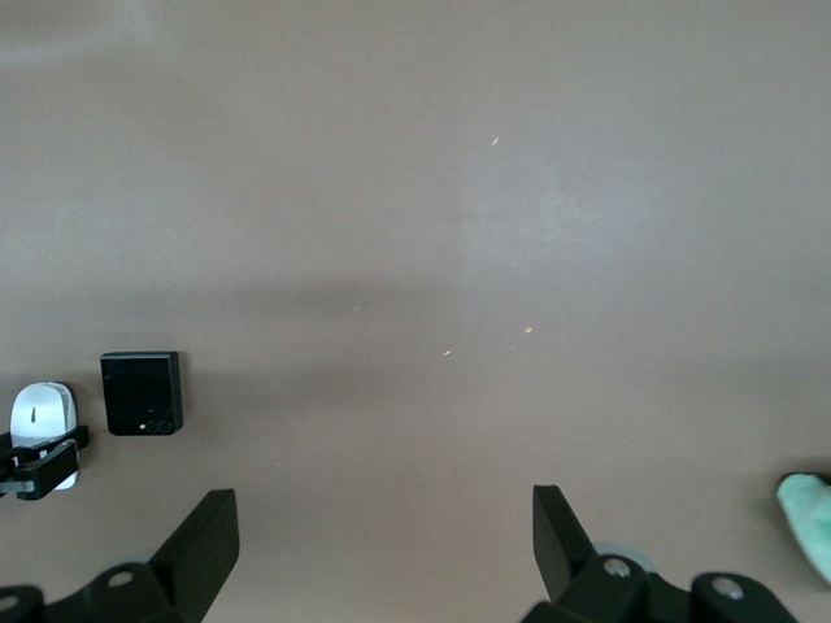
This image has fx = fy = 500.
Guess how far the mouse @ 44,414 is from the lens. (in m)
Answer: Around 0.490m
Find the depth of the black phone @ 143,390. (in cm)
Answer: Around 49.3cm
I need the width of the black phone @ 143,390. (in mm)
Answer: Around 75mm
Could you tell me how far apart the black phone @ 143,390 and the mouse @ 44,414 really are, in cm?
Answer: Around 9.9cm
